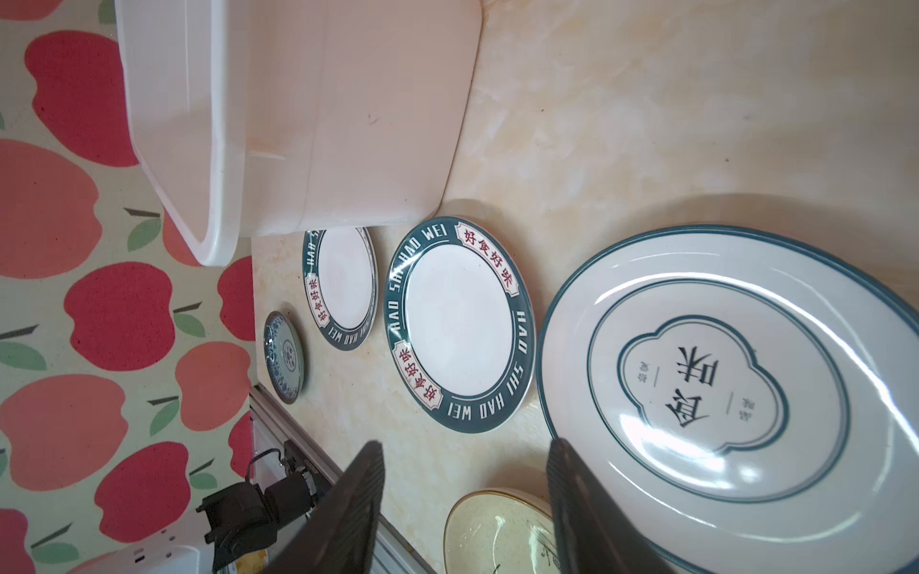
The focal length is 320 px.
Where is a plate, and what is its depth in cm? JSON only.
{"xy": [457, 309], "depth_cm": 30.1}
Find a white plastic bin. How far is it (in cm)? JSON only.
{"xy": [298, 104], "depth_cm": 16.6}
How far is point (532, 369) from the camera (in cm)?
23.6
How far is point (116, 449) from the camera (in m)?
0.587
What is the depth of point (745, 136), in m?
0.163
